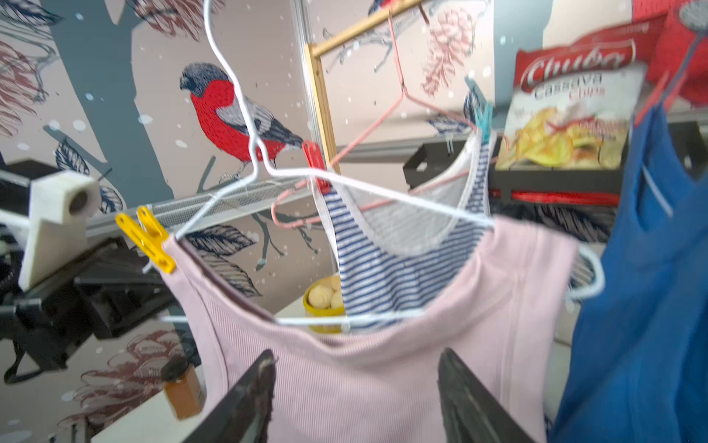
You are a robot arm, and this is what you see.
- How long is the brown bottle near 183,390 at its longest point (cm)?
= 11.3
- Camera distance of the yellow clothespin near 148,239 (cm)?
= 20.1
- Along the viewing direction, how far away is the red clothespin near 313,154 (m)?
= 0.271
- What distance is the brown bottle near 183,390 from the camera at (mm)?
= 471
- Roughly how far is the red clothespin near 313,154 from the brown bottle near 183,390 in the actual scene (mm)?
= 505
